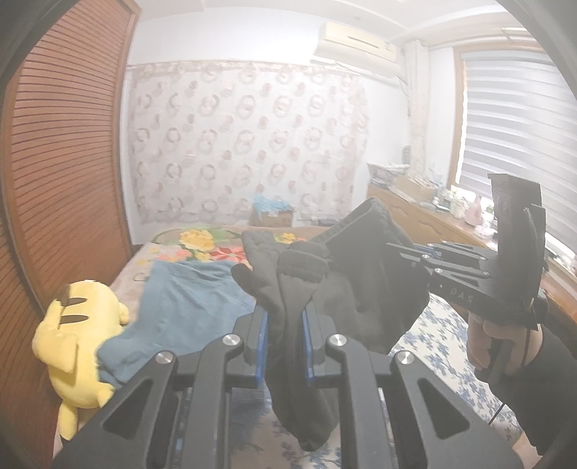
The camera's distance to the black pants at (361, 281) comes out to 0.20 m.
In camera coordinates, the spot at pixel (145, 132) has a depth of 1.52 m.
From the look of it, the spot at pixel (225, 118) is 1.67 m from the camera.
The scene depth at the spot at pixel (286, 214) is 1.93 m.
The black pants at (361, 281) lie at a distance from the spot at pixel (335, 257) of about 0.03 m.
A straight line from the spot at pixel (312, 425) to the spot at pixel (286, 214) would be 1.88 m long.
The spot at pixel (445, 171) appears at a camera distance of 1.60 m.
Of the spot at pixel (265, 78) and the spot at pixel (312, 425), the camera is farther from the spot at pixel (265, 78).
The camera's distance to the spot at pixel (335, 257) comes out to 0.21 m.
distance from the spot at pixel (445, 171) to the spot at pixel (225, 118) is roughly 2.04 m
